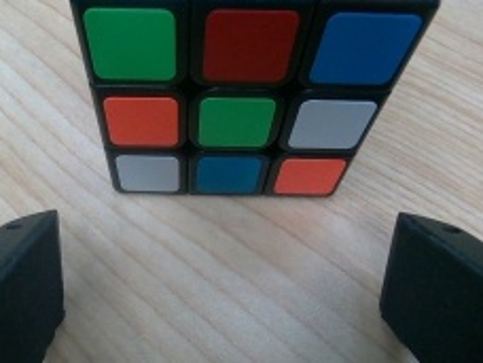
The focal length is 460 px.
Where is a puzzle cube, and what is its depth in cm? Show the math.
Position in the image: (238, 85)
Opposite edges: (90, 82), (395, 82)
Apparent size = 395 - 90 = 305 px
Physical size: about 5.0 cm
Distance from the camera = focal length * physical size / apparent size = 460 * 5.0 / 305 = 7.5 cm
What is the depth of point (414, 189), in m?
0.117
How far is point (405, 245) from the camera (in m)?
0.082
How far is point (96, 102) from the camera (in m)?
0.080
